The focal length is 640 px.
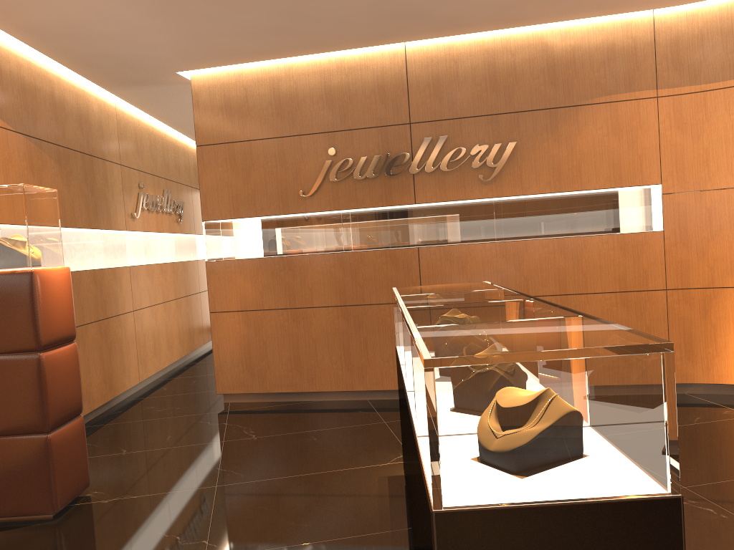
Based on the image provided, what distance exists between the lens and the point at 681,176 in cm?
546

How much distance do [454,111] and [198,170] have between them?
2560 mm

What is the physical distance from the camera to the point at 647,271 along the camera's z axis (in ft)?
18.3

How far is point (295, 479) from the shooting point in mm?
4178

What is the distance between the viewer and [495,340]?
67.8 inches

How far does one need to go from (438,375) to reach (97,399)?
18.1 ft

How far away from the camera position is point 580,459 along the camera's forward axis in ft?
5.04

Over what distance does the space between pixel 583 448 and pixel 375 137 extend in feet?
15.6

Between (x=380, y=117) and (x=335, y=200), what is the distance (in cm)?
88

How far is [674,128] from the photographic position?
5.45m

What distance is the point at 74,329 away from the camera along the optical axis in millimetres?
4137

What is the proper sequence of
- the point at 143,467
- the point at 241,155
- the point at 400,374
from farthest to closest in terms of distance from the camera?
the point at 241,155
the point at 143,467
the point at 400,374

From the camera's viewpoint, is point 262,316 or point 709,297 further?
point 262,316

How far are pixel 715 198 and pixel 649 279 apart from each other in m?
0.86

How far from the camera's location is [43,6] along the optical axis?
4.40m

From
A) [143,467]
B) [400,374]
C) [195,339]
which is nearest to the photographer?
[400,374]

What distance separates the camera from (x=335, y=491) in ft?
12.9

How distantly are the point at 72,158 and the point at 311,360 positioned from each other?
297cm

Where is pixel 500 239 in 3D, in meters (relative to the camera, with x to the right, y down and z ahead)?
(1.22, -0.32, 5.80)

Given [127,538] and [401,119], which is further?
[401,119]

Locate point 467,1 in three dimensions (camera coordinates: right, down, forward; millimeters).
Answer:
(770, -2096, 4860)

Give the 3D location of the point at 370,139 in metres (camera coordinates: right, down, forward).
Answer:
(0.04, -1.28, 5.97)

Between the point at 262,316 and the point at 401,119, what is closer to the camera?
the point at 401,119
